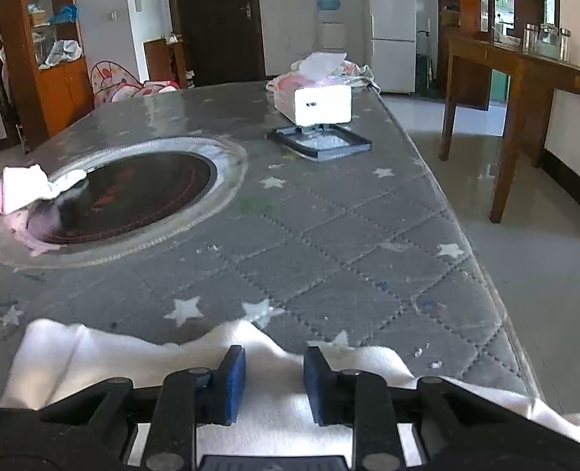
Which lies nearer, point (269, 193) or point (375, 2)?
point (269, 193)

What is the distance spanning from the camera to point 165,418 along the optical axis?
6.6 centimetres

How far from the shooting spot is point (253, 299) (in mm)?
222

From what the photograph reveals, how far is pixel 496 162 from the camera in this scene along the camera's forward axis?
7.017 feet

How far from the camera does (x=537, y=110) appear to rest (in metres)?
1.972

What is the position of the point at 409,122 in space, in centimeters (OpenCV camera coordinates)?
(96.9, -92.6, 278.9)

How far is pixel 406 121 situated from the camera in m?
2.794

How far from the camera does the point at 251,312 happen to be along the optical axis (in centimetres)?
21.3

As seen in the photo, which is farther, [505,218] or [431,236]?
[505,218]

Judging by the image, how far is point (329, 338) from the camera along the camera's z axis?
0.194 meters

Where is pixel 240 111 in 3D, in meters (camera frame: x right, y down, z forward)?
(-0.085, -0.217, 0.614)

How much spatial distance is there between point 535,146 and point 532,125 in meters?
0.149

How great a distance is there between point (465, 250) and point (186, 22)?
4.570m

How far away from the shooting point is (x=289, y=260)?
254 mm

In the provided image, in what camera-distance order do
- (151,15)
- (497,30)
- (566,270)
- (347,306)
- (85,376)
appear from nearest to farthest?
(85,376), (347,306), (566,270), (497,30), (151,15)

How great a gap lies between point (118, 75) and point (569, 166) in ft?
12.645

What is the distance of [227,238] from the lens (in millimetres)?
280

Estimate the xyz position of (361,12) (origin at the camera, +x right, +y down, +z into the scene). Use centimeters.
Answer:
(80.5, -247.7, 347.6)

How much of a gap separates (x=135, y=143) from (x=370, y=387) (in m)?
0.544

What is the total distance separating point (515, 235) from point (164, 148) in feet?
5.054

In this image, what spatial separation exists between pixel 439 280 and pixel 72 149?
60.1 cm

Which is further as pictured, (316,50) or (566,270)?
(316,50)

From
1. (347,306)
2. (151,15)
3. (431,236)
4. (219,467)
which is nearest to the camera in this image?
(219,467)
